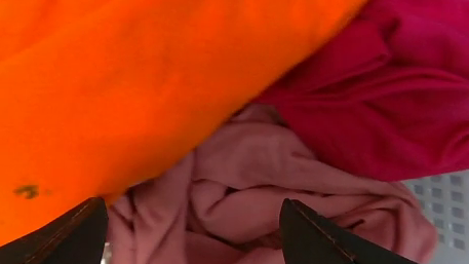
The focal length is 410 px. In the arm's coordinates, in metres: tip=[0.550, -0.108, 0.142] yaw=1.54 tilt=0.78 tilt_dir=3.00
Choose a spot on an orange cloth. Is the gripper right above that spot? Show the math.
Orange cloth: pixel (118, 28)
Going straight down, the gripper lands at: (183, 187)
Gap right in the image ≈ -0.025 m
Gap up in the image ≈ 0.064 m
Image right, in the arm's axes = (cos(yaw), sin(yaw)) = (cos(1.54), sin(1.54)) = (0.031, 1.000)
Image up, in the arm's axes = (-sin(yaw), cos(yaw)) = (-1.000, 0.031)
Move = gap right · image right + gap up · image up = -0.025 · (0.031, 1.000) + 0.064 · (-1.000, 0.031) = (-0.065, -0.023) m
Target = tip + move = (0.550, -0.108) + (-0.065, -0.023) = (0.485, -0.131) m
Distance to move = √((-0.065)² + (-0.023)²) = 0.069 m
Lined up (within 0.02 m)? 0.069 ≥ 0.02, so no
